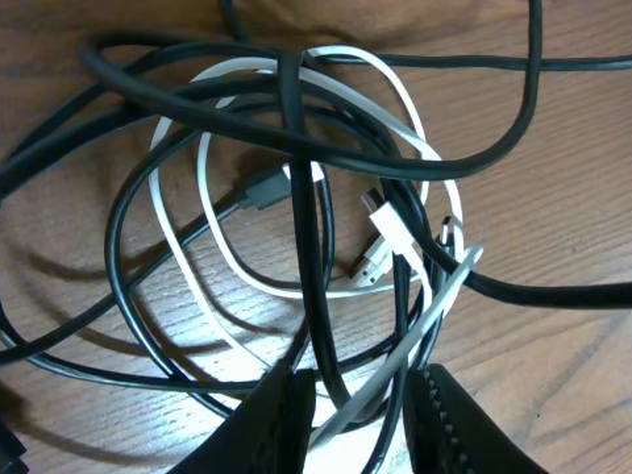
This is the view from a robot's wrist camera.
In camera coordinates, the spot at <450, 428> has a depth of 6.7 cm.
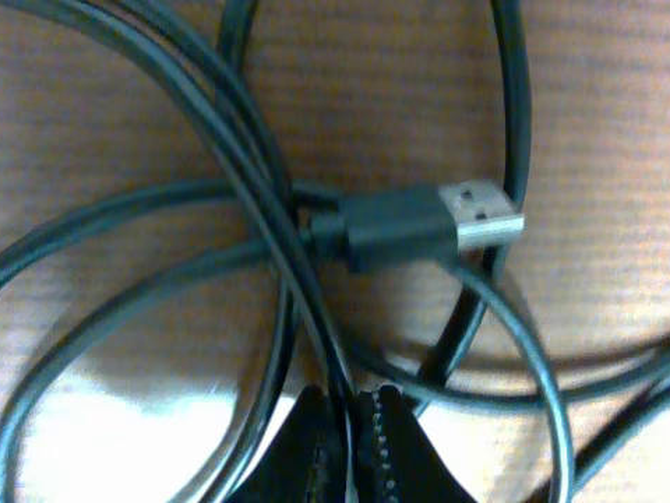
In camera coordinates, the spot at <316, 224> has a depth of 8.0 cm.
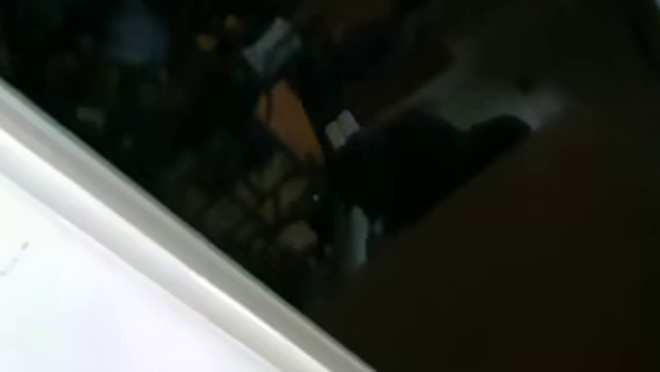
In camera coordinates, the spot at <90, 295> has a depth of 52.4 cm.
